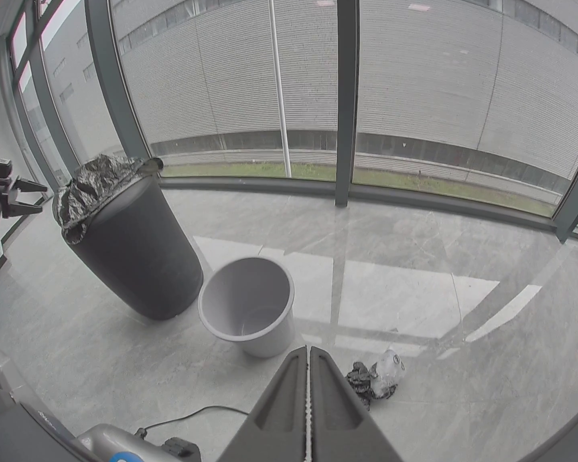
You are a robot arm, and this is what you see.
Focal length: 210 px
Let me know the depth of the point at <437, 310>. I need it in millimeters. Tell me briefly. Roughly 572 mm.
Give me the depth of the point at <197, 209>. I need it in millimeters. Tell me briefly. Approximately 1211 mm.
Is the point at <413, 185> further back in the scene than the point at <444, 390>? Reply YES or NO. YES
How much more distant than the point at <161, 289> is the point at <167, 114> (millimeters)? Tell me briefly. Looks like 565 mm.
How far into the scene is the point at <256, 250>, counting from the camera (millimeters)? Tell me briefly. About 893 mm from the camera.
